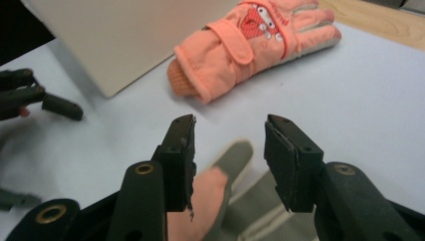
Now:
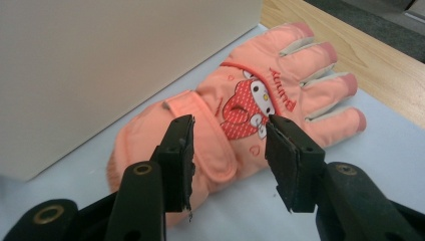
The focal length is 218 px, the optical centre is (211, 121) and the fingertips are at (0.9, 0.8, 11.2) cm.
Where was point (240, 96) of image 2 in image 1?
[251, 15]
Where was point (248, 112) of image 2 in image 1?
[257, 22]
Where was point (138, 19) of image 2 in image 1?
out of view
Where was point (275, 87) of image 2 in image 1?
[273, 11]
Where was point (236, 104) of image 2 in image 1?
[249, 19]
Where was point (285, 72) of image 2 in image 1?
[279, 4]
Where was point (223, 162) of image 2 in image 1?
[244, 51]
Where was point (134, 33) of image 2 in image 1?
out of view
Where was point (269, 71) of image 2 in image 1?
[268, 3]
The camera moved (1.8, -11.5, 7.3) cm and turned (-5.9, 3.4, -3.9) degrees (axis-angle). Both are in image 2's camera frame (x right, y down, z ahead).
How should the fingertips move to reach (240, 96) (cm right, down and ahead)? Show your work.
In image 1: (251, 15)
Lens distortion: small
With the camera's turn undone = (251, 15) rotated by (5.9, -3.4, 3.9) degrees = (248, -10)
Disparity in y = -10 − 96 = -106 px
Pixels from centre = -10 − 121 = -131 px
Depth = (focal length × move down − pixels from centre × move ahead) / disparity = (218 × (-11.5) − (-131) × 7.3) / (-106) = (-2507 − (-956.3)) / (-106) = -1550.7 / (-106) = 14.6 cm
Right of the camera = (x − centre x) × depth / focal length = (240 − 211) × 14.6 / 218 = 1.9 cm
Down from the camera = (y − centre y) × depth / focal length = (96 − 121) × 14.6 / 218 = -1.7 cm
Offset = (right, down, depth) − fingertips = (1.9, -1.7, 14.6) − (0.9, 0.8, 11.2) = (1.0, -2.5, 3.4) cm
Between the fingers? no
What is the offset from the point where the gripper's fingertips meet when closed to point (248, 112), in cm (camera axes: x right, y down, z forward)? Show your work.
In image 1: (257, 22)
Lens distortion: small
With the camera's turn undone = (257, 22) rotated by (5.9, -3.4, 3.9) degrees = (253, -2)
Disparity in y = -2 − 112 = -114 px
Pixels from centre = -2 − 121 = -123 px
Depth = (focal length × move down − pixels from centre × move ahead) / disparity = (218 × (-11.5) − (-123) × 7.3) / (-114) = (-2507 − (-897.9)) / (-114) = -1609.1 / (-114) = 14.1 cm
Right of the camera = (x − centre x) × depth / focal length = (248 − 211) × 14.1 / 218 = 2.4 cm
Down from the camera = (y − centre y) × depth / focal length = (112 − 121) × 14.1 / 218 = -0.6 cm
Offset = (right, down, depth) − fingertips = (2.4, -0.6, 14.1) − (0.9, 0.8, 11.2) = (1.5, -1.4, 2.9) cm
Between the fingers? no
